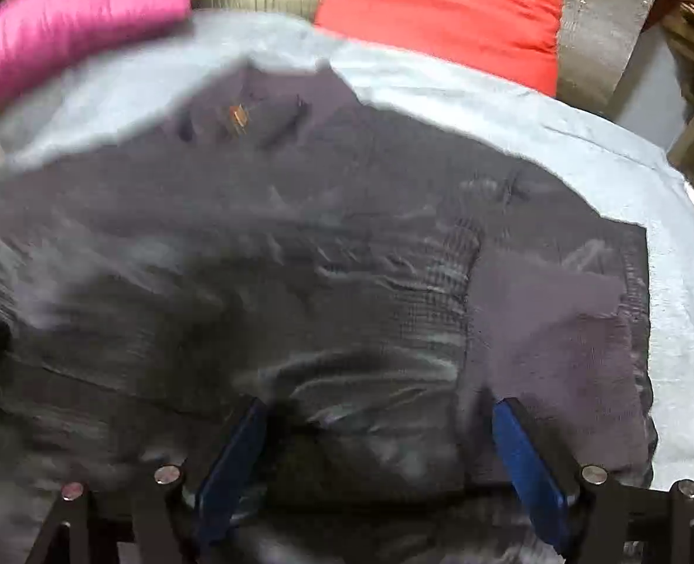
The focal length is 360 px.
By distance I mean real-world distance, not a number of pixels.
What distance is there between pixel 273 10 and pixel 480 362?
2.780 ft

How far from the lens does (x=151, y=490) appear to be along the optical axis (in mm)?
65

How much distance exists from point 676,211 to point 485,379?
0.357m

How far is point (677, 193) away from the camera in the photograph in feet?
0.989

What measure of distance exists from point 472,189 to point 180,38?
40.1cm

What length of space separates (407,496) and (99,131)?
43.6cm

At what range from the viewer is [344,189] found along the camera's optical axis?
212 millimetres

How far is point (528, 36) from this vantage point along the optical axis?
0.420m

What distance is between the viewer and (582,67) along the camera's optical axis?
52.2cm

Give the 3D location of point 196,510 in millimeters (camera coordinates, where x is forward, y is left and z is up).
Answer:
(63, 34, -49)

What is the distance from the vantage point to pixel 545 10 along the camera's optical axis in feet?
1.339

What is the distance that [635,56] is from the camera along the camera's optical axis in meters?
0.466

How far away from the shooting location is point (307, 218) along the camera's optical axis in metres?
0.192

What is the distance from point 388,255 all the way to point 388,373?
6.2 cm

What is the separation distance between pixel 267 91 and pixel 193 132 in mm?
84

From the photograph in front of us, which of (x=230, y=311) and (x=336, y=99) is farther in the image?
(x=336, y=99)

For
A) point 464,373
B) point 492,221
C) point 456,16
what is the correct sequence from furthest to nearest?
point 456,16 > point 492,221 > point 464,373

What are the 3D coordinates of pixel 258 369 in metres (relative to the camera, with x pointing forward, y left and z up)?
(0.139, 0.036, -0.034)

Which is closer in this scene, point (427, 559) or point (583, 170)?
point (427, 559)

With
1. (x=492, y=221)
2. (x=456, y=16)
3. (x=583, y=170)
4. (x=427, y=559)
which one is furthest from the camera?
(x=456, y=16)

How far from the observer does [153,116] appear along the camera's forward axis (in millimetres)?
316

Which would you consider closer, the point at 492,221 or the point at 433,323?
the point at 433,323

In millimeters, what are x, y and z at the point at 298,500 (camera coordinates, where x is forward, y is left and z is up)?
(112, 19, -77)
